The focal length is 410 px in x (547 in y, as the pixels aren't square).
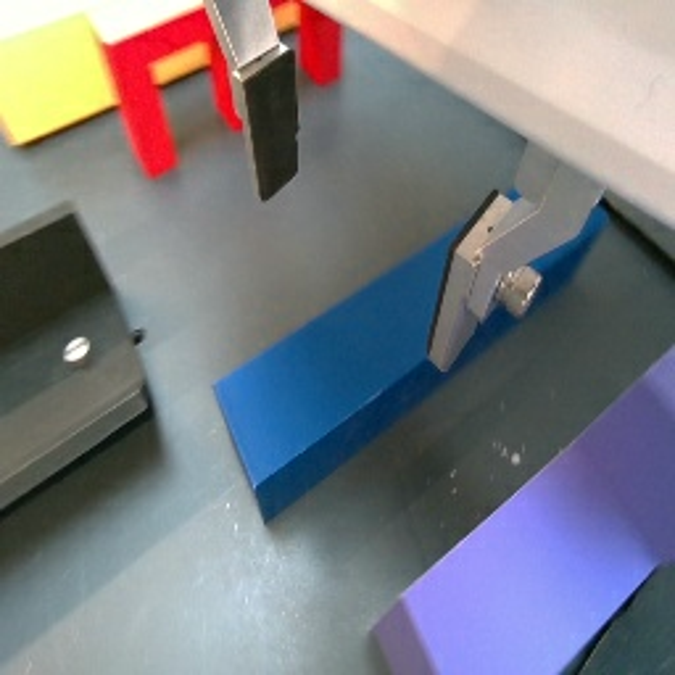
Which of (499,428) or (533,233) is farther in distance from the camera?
(499,428)

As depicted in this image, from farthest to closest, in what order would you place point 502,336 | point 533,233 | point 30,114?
point 30,114 → point 502,336 → point 533,233

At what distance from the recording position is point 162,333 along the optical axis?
0.22 meters

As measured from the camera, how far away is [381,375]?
6.56 inches

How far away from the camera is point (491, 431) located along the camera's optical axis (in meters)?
0.20

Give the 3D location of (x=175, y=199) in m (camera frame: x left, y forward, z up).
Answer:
(0.098, 0.259, 0.065)

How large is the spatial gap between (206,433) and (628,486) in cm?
16.2

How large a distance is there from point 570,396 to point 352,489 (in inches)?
4.61

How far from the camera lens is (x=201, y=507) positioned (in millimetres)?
180

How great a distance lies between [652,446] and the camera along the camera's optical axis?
0.10m

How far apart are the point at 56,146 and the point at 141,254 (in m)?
0.10

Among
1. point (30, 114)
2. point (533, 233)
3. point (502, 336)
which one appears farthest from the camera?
point (30, 114)

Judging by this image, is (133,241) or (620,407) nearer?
(620,407)

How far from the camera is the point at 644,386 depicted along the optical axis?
0.10 metres

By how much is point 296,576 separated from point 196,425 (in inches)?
2.78

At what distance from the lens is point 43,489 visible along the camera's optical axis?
0.596 ft

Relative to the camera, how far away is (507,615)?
10.3 cm

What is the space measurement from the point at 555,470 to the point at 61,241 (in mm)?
213

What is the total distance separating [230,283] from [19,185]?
15.5 centimetres

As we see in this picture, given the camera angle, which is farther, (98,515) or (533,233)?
(98,515)

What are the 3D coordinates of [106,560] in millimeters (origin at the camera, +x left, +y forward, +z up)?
(93, 170, -70)

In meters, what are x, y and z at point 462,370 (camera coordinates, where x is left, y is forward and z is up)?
(-0.068, 0.211, -0.013)

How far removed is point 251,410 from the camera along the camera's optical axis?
0.522 feet
